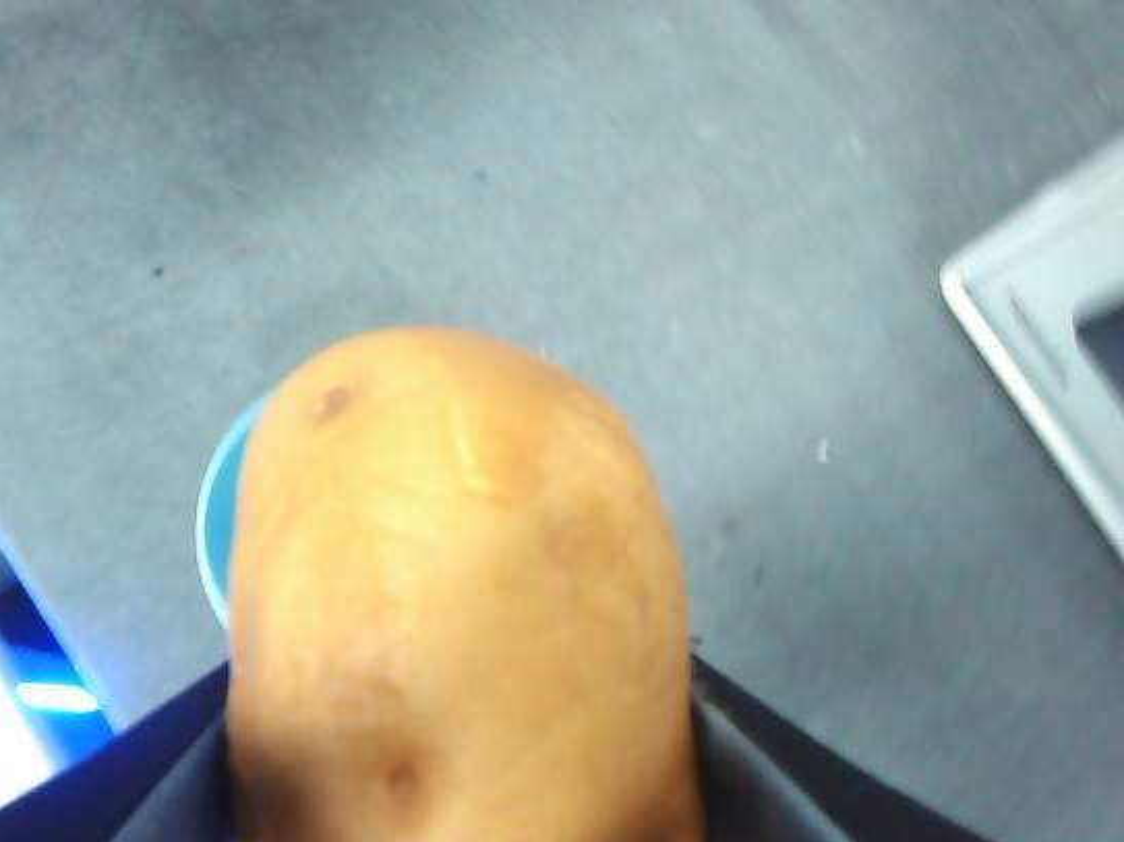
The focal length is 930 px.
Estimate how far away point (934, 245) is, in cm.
42.9
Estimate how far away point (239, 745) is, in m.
0.104
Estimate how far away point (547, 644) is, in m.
0.094
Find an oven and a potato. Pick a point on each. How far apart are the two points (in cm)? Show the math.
Oven: at (1054, 313), depth: about 35.2 cm
Potato: at (464, 619), depth: about 9.2 cm
Difference in the image plane: about 23.2 cm
Depth difference = 35.2 - 9.2 = 26.0 cm
Total distance = sqrt(difference in the image plane^2 + depth difference^2) = sqrt(23.2^2 + 26.0^2) = 34.8 cm
